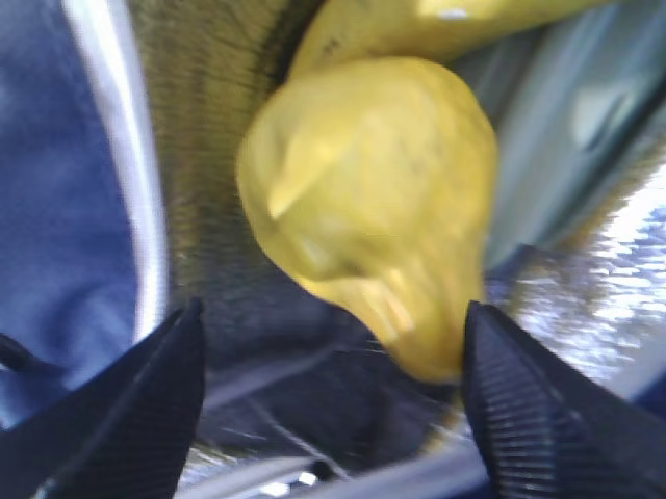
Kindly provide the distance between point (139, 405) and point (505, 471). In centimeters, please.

6.7

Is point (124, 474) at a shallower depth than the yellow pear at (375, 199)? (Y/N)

Y

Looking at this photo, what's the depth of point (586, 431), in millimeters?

70

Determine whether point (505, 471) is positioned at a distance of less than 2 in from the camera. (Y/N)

N

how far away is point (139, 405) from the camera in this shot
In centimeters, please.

8.4

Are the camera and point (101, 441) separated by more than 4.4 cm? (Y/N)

Y

